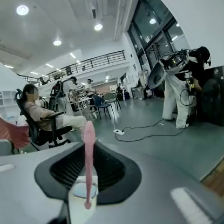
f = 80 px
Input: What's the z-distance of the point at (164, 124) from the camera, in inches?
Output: 60.3 inches
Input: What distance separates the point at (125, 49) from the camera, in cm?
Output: 480.0 centimetres
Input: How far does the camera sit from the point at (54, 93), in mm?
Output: 1618 millimetres
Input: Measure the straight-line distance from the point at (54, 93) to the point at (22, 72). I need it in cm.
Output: 813.8 centimetres
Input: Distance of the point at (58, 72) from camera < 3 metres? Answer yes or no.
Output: no
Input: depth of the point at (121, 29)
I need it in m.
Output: 3.831 metres
